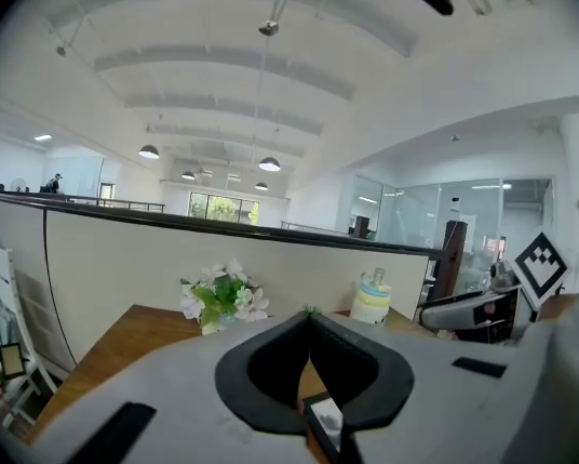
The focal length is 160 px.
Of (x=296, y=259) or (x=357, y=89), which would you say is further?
(x=357, y=89)

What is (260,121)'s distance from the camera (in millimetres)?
3650

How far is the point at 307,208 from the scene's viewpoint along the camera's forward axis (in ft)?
14.955

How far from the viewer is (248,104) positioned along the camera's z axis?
3146 mm

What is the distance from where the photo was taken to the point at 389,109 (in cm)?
167.8

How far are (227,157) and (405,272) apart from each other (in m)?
5.844

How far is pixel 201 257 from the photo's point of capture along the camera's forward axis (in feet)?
1.442

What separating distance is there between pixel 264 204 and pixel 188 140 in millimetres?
3264

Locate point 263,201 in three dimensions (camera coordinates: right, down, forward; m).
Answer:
(-0.921, -1.048, 5.562)

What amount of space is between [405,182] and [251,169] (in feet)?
15.887

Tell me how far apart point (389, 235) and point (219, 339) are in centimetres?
438.3

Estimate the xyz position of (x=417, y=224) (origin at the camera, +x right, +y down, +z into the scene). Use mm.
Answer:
(2803, -177, 2949)

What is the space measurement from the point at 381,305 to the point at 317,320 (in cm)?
43.8

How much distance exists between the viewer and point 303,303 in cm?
53.5

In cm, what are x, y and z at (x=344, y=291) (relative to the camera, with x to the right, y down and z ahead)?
(20.6, 22.8, 57.5)

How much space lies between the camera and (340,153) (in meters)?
2.937

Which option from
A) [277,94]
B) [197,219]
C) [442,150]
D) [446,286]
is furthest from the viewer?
[277,94]

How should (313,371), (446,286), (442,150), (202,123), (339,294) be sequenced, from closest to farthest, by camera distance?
(313,371) < (339,294) < (446,286) < (442,150) < (202,123)

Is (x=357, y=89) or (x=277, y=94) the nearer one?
(x=357, y=89)

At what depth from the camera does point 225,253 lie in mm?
457

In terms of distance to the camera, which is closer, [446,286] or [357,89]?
[446,286]

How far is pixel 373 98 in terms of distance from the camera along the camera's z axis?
1.991 metres

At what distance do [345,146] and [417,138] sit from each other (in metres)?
1.592
